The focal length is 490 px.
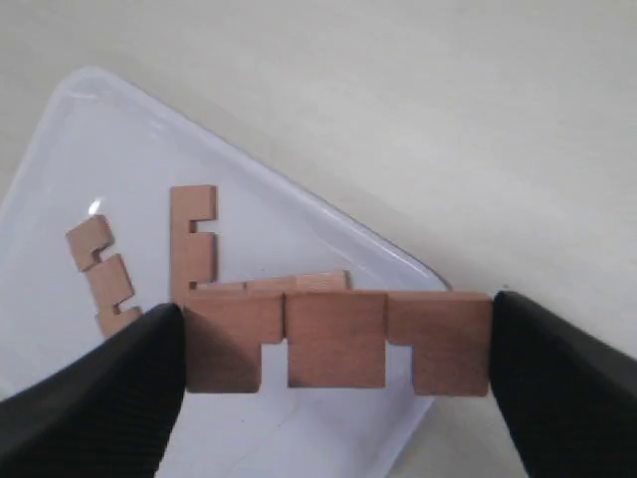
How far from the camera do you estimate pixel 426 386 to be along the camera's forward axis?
118mm

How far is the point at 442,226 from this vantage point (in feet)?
0.712

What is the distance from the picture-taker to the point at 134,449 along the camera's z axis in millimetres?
93

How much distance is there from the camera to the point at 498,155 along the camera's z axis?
0.690 ft

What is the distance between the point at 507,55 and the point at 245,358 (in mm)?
170

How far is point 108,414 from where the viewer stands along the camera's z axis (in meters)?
0.083

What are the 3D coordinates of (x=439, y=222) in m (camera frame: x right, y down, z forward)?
(0.054, 0.001, 0.217)

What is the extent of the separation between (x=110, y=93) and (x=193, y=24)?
61mm

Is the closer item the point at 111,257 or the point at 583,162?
the point at 583,162

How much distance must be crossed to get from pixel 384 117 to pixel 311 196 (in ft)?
0.166

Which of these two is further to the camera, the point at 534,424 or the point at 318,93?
the point at 318,93

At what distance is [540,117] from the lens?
205mm

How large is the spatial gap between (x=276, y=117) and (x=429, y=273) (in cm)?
10.9

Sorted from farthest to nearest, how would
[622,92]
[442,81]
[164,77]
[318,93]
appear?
[164,77], [318,93], [442,81], [622,92]

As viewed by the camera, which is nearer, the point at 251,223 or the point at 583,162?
the point at 583,162

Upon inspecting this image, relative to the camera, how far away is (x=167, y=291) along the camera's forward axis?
26.2 cm

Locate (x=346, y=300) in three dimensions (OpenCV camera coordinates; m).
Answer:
(0.007, 0.020, 0.119)

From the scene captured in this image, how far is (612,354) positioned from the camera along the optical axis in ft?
0.282

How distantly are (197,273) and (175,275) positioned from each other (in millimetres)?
14

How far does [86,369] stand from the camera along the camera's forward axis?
0.085 m

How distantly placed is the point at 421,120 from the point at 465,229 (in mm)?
53

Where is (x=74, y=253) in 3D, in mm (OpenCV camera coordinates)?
(-139, 19, 282)

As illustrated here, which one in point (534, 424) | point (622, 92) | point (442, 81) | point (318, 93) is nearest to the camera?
point (534, 424)
